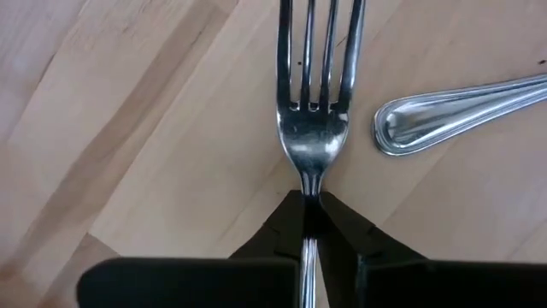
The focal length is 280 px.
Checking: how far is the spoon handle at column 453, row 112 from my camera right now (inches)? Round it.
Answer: 4 in.
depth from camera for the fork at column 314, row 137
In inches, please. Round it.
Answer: 4 in.
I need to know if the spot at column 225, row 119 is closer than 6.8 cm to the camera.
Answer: No.
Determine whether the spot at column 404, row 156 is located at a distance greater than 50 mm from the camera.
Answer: Yes.
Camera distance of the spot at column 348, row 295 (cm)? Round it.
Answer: 7 cm.
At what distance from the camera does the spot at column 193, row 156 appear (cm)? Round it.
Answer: 10 cm.
